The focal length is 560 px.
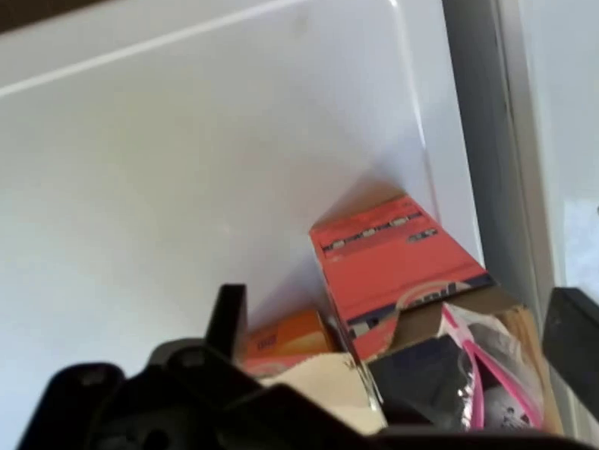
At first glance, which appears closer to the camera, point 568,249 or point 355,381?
point 355,381

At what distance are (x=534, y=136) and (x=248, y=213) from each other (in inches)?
10.75

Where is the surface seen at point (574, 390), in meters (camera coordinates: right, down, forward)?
(0.071, 0.043, 0.144)

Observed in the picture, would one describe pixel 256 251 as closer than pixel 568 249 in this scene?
Yes

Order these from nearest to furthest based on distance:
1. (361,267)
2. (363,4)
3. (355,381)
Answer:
(355,381), (361,267), (363,4)

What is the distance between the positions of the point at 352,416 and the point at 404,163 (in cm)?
25.1

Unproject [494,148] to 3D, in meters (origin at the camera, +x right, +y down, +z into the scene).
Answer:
(0.196, -0.077, 0.568)

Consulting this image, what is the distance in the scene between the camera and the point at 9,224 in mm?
475

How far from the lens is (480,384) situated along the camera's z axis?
0.31 m

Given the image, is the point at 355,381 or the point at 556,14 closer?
the point at 355,381

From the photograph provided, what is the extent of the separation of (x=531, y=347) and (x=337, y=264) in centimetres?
16.0

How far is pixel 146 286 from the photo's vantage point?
51.3 cm

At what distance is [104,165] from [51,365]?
0.21 meters

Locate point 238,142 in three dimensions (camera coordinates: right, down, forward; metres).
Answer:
(-0.053, -0.071, 0.482)

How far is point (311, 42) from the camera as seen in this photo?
1.517 ft

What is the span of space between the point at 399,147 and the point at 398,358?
9.31 inches

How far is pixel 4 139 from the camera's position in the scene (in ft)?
1.48

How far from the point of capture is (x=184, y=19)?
439 millimetres

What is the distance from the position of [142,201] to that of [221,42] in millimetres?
150

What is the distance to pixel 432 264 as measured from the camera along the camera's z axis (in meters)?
0.39

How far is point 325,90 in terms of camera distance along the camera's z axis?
0.48 metres

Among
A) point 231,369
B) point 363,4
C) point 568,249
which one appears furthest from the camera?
point 568,249

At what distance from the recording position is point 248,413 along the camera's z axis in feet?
0.29
